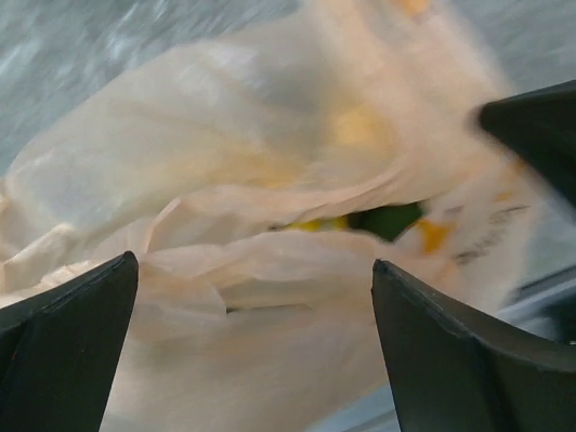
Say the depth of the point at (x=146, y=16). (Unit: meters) About 0.319 meters.
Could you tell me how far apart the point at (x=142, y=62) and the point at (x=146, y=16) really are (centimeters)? ~3.6 centimeters
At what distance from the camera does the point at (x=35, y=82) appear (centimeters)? 30.7 centimeters from the camera.
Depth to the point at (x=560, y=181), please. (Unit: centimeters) Approximately 20.5 centimeters.
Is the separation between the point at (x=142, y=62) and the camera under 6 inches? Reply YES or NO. NO
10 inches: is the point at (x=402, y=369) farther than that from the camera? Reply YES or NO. NO
